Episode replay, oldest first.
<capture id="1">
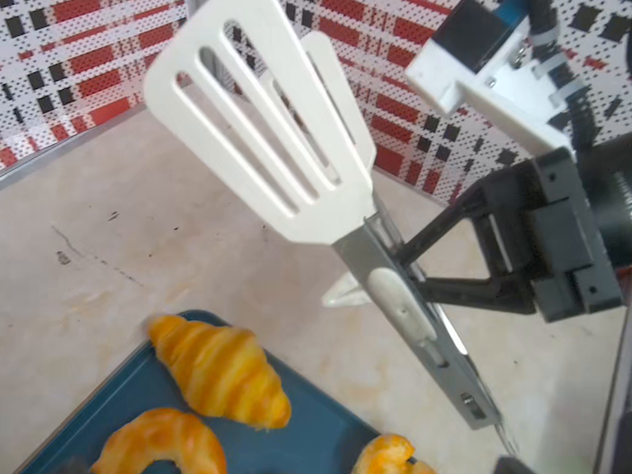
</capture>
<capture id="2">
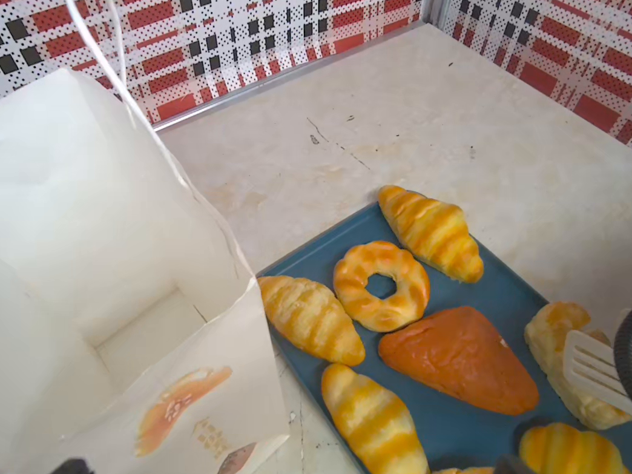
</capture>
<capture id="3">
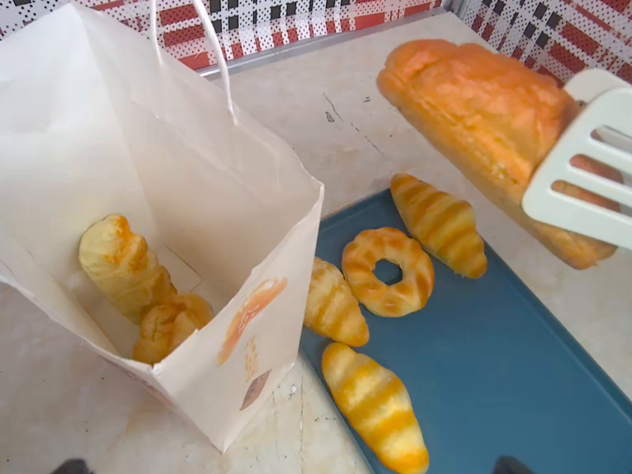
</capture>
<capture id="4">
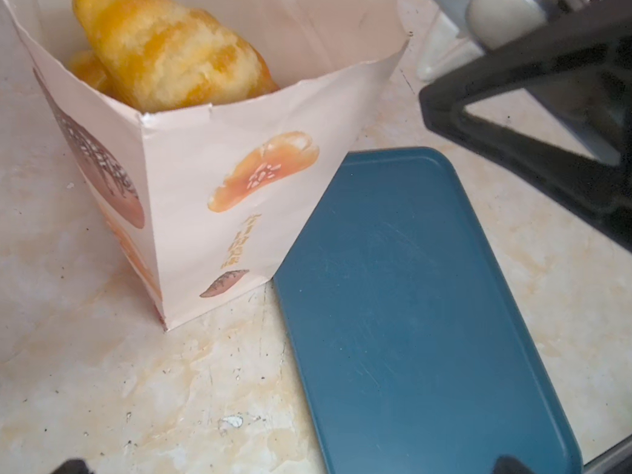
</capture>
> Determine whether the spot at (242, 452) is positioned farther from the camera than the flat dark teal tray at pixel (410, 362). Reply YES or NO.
NO
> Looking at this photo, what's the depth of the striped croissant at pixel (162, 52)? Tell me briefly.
Its depth is about 18.7 centimetres.
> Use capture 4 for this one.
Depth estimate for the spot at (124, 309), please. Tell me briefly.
Maybe 33.8 centimetres.
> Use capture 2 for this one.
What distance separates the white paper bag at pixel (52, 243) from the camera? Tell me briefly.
It's 32.5 centimetres away.
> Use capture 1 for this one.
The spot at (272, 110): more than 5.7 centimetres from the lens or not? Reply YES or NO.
YES
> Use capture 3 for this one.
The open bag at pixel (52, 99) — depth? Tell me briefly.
26.8 centimetres.
